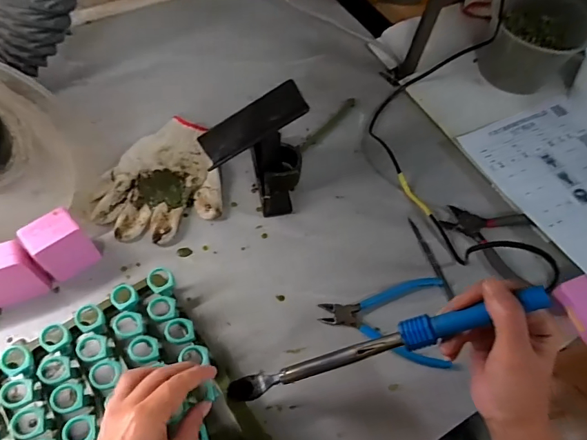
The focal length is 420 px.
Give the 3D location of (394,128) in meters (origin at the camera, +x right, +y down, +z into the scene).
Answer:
(0.152, -0.131, 0.650)

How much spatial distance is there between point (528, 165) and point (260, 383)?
19.24 inches

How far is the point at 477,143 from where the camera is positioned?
634mm

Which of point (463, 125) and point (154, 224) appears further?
point (463, 125)

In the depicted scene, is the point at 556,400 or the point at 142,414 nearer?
the point at 142,414

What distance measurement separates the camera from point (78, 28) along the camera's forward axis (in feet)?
2.470

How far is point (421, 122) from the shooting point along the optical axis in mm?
658

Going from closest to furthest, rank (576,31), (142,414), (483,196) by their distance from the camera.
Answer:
1. (142,414)
2. (483,196)
3. (576,31)

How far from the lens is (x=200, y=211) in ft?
1.752

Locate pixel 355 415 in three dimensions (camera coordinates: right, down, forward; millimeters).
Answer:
(65, 204, 415)

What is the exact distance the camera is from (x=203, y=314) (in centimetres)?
46.7

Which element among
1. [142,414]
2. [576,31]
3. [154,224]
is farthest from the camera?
[576,31]

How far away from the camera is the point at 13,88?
16.53 inches

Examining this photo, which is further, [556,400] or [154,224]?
[556,400]

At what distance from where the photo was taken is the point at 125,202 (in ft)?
1.764

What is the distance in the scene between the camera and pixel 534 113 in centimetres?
67.6

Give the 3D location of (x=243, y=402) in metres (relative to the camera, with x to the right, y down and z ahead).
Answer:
(-0.048, 0.176, 0.386)

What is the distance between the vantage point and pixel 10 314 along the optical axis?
460 mm

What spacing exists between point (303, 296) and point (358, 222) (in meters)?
0.134

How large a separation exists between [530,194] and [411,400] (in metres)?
0.343

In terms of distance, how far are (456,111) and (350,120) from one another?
160 millimetres

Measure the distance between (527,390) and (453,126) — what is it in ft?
1.462

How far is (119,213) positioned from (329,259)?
0.265 metres
